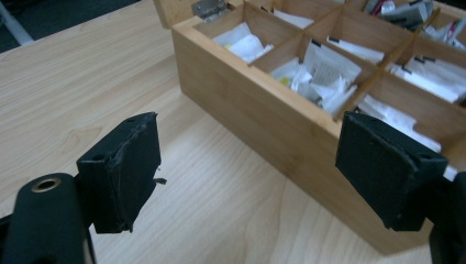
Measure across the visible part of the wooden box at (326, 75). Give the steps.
Physical size: about 16.7 cm
Opposite edges: (262, 155), (374, 17)
Size in the image = sqrt((374 - 262)^2 + (155 - 17)^2) = 178 px
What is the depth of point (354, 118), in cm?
7.9
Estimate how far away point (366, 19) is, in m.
0.224
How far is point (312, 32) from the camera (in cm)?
21.6
